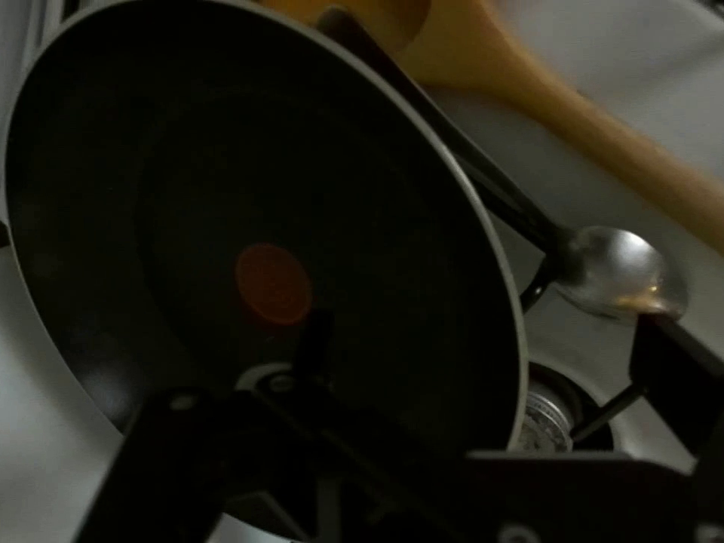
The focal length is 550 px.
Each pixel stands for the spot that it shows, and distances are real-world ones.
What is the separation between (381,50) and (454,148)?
0.165 ft

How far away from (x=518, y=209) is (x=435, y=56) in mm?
72

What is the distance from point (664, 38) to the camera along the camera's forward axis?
19.3cm

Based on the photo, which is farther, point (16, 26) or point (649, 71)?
point (16, 26)

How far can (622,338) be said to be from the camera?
260 millimetres

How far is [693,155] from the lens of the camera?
0.201 meters

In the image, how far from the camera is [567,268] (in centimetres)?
23.3

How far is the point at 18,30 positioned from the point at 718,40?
1.190 feet

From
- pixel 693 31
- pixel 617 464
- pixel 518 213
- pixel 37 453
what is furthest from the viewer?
pixel 37 453

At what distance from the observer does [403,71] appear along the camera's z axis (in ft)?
0.747

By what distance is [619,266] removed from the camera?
8.80 inches

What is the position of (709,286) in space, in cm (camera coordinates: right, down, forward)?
(13.8, 0.6, 21.7)

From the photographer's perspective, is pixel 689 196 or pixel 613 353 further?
pixel 613 353

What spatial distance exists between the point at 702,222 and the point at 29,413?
1.371 feet

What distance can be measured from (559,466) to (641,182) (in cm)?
15.2

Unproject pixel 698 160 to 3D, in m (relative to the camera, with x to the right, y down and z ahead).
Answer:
(0.124, -0.041, 0.201)

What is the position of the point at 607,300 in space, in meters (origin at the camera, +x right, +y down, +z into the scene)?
(0.103, 0.012, 0.230)

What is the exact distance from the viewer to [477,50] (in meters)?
0.212

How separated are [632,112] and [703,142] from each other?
0.027 meters

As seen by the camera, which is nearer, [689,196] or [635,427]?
[689,196]

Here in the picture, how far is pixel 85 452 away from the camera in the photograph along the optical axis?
38.5cm

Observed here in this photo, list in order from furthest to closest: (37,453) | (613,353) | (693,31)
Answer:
(37,453) > (613,353) > (693,31)

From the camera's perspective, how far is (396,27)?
0.225 metres
